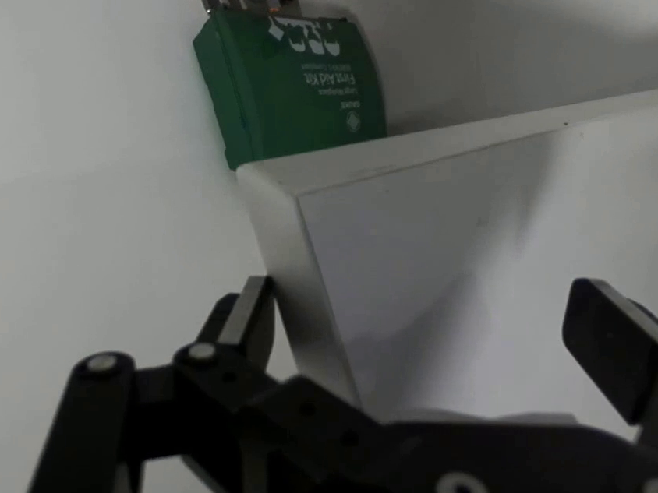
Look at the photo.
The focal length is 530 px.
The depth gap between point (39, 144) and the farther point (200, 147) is 170mm.
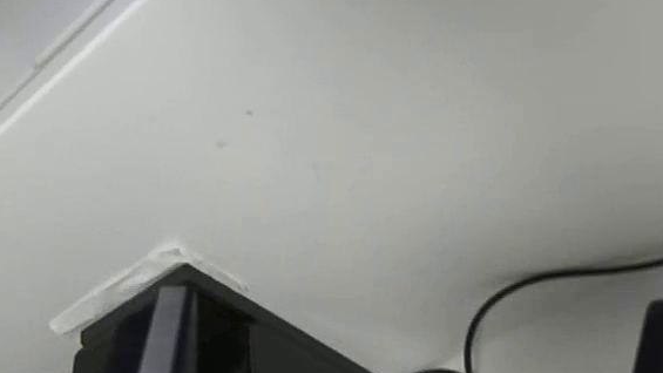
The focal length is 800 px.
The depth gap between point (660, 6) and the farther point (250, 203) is 105mm.
